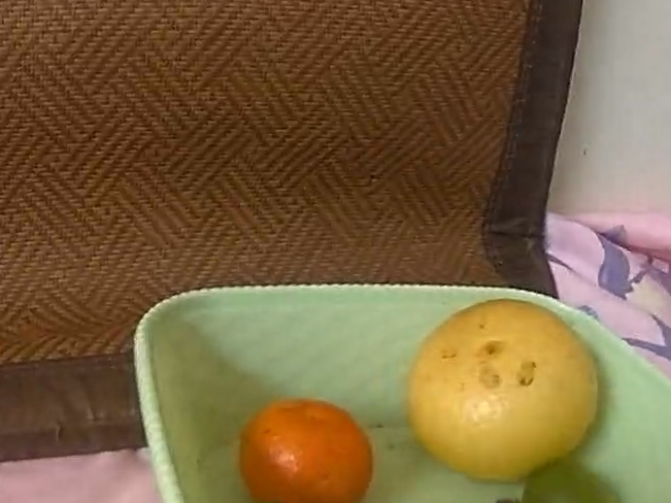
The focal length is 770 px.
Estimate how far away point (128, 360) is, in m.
0.27
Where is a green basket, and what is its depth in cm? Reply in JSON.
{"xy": [214, 354], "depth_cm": 24.4}
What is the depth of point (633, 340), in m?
0.36
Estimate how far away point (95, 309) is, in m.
0.28
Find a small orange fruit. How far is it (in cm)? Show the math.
Pixel: (306, 457)
Endpoints: (246, 428), (366, 489)
Size in pixels = sqrt((366 - 246)^2 + (489 - 428)^2) = 135 px
Actual size: about 3.9 cm
Distance from the camera = focal length * actual size / size in pixels = 770 * 3.9 / 135 = 22.2 cm
